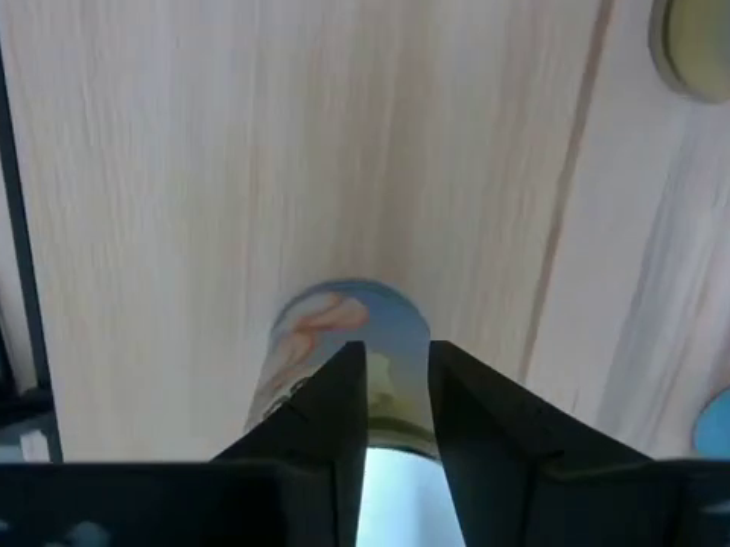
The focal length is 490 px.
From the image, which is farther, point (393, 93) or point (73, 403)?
point (73, 403)

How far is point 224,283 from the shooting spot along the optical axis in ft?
0.64

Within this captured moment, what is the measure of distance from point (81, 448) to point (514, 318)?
0.655ft

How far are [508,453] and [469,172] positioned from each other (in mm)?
137

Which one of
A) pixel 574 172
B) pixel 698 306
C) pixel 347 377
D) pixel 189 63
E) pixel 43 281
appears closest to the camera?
pixel 347 377

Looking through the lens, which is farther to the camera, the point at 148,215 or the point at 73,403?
the point at 73,403

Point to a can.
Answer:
(314,328)

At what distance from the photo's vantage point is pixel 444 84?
0.17 m

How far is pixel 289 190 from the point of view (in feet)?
0.60

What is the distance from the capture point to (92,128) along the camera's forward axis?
171 mm

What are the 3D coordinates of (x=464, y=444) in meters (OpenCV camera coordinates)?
(0.016, 0.028, 0.081)

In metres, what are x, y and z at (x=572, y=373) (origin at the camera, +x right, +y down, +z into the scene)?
(0.111, 0.053, 0.265)

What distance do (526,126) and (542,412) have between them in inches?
5.37

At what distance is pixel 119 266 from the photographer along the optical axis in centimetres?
18.9

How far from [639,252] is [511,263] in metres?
0.09

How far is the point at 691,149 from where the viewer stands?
0.749 ft

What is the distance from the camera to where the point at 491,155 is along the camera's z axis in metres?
0.18

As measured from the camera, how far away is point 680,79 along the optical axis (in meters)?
0.21
